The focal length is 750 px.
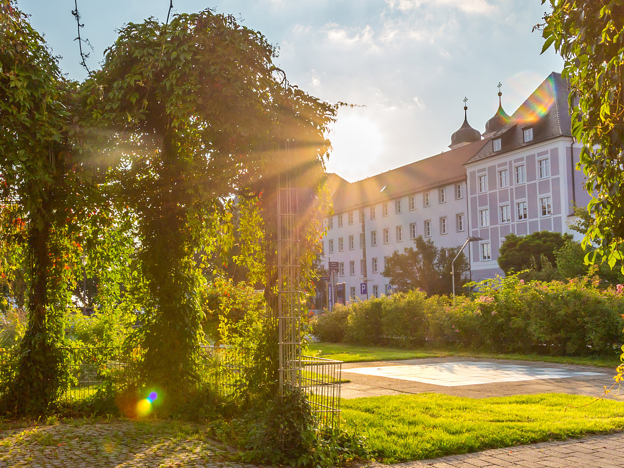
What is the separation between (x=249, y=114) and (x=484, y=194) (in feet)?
140

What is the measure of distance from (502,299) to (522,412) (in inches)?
395

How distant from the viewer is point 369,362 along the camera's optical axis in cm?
1649

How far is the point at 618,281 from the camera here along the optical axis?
77.2 feet

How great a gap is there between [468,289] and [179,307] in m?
34.2

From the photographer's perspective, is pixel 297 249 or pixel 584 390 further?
pixel 584 390

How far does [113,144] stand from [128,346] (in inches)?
86.2

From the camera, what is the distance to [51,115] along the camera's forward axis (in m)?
6.87

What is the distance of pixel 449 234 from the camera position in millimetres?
49974

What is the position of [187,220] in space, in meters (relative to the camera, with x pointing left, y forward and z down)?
(1.27, 7.59, -0.14)

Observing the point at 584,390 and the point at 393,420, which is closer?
the point at 393,420

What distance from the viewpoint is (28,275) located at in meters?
7.92

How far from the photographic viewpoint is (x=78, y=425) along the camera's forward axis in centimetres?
723

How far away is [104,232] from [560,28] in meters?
5.74

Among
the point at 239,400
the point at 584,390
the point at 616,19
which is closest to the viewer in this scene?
the point at 616,19

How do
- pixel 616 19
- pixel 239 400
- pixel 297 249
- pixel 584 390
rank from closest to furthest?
1. pixel 616 19
2. pixel 297 249
3. pixel 239 400
4. pixel 584 390

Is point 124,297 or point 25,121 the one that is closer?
point 25,121

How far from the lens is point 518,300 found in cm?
1765

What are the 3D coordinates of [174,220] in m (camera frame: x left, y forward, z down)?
(1.44, 7.71, -0.14)

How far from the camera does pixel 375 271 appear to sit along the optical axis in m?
57.6

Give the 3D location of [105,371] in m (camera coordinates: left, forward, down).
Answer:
(2.28, 8.10, 1.51)

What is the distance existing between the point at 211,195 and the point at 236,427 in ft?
7.27

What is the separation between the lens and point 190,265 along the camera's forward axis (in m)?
7.83
